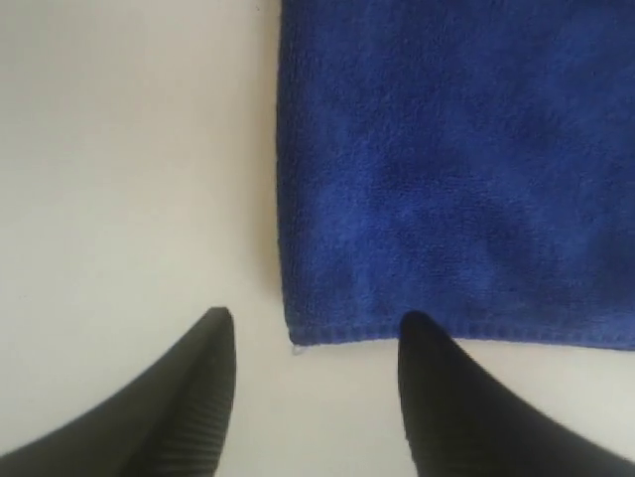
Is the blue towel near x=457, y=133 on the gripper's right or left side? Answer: Should be right.
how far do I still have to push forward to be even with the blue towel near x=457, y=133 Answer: Around 5.7 cm to go.
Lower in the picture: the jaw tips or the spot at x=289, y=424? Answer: In the picture, the spot at x=289, y=424 appears lower than the jaw tips.
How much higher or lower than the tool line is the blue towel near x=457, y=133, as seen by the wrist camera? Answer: Looks like 4.2 cm up.
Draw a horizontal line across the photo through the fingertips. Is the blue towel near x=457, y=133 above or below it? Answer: The blue towel near x=457, y=133 appears above the fingertips in the photo.
